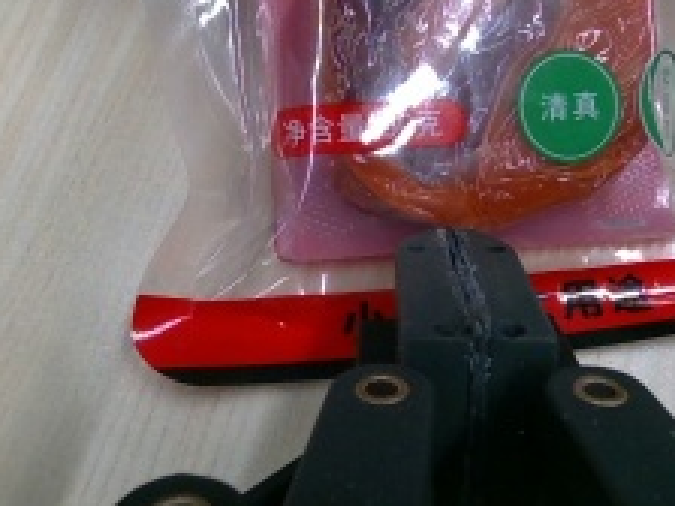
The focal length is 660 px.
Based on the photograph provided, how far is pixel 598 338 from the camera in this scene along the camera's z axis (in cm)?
10.6

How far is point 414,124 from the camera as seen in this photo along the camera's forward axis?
10.4cm

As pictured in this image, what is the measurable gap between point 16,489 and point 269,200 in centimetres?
5.8

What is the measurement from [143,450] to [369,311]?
43mm

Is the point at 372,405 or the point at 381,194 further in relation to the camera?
the point at 381,194

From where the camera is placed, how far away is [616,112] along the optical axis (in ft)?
0.334

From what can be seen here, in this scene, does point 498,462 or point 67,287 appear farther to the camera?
point 67,287

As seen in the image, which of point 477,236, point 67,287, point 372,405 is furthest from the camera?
point 67,287

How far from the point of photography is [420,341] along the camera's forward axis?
0.237 feet

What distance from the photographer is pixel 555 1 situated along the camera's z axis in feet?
0.337

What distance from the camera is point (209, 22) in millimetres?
120

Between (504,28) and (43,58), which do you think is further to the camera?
(43,58)

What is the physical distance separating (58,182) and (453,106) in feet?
0.240

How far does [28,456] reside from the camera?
4.13 inches

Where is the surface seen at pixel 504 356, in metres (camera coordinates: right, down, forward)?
(0.019, 0.011, 0.071)

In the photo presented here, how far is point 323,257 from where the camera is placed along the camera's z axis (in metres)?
0.099

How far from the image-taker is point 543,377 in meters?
0.071

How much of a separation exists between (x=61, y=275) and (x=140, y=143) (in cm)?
2.9

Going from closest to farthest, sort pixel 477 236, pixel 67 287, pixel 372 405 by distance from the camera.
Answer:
pixel 372 405 → pixel 477 236 → pixel 67 287

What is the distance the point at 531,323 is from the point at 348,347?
29 mm

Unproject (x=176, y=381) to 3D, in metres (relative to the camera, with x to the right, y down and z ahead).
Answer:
(-0.026, 0.021, 0.109)

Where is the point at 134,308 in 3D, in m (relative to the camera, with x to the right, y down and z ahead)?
(-0.033, 0.009, 0.110)
